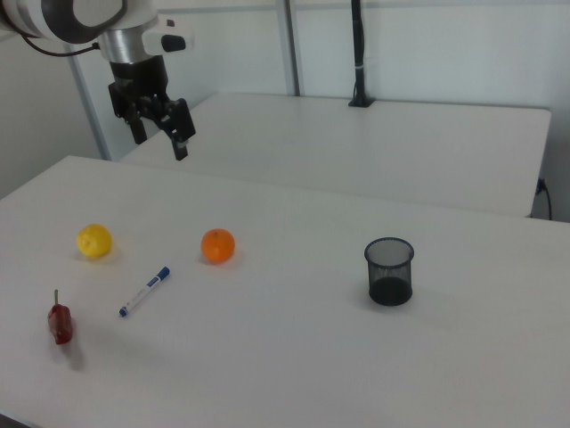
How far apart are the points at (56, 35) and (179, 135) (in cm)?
22.8
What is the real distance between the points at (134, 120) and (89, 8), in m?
0.263
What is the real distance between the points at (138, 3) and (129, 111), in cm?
18.7
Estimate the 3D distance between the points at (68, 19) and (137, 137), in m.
0.290
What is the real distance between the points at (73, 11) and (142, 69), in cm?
15.0
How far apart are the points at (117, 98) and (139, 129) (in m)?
0.063
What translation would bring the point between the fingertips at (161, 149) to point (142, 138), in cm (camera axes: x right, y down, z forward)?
-3.5, -2.0, 1.8
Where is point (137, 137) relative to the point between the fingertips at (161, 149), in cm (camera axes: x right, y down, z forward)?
-4.1, -2.0, 0.8
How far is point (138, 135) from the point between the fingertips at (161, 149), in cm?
4.7
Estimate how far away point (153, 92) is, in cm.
77.9
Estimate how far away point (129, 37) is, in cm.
71.4
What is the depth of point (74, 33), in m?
0.631
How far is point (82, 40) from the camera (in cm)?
64.9
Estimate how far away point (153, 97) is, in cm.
79.2
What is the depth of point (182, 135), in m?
0.802
